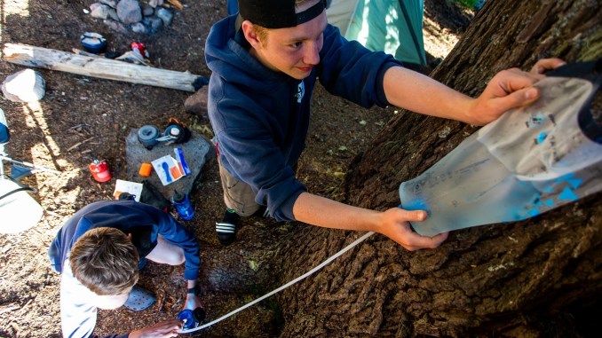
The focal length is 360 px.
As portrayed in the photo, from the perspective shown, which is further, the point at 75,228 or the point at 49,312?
the point at 49,312

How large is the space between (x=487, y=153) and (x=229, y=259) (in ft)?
7.40

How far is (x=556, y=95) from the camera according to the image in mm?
929

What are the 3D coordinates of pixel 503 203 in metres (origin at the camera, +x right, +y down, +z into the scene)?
(0.62, 0.11, 1.10)

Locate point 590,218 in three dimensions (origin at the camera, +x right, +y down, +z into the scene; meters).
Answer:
(0.84, 0.14, 1.05)

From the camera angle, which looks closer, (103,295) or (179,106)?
(103,295)

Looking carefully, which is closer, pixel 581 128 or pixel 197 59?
pixel 581 128

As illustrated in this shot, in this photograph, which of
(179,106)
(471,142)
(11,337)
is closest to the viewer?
(471,142)

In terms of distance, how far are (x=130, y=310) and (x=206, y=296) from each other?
2.28 feet

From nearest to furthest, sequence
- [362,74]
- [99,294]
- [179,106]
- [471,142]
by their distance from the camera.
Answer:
[471,142] < [362,74] < [99,294] < [179,106]

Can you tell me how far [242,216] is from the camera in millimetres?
3215

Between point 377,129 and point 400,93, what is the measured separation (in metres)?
2.61

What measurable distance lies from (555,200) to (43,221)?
413 centimetres

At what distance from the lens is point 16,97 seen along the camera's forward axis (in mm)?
4062

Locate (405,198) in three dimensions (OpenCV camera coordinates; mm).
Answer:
(440, 123, 1522)

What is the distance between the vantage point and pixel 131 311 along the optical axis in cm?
302

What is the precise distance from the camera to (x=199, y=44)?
4.93 metres

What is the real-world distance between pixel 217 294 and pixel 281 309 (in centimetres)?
59

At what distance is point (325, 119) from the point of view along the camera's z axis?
4141 millimetres

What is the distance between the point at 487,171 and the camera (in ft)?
3.64

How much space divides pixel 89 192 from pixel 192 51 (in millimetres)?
2271

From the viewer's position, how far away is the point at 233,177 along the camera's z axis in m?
2.66

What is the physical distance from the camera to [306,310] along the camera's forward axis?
228cm
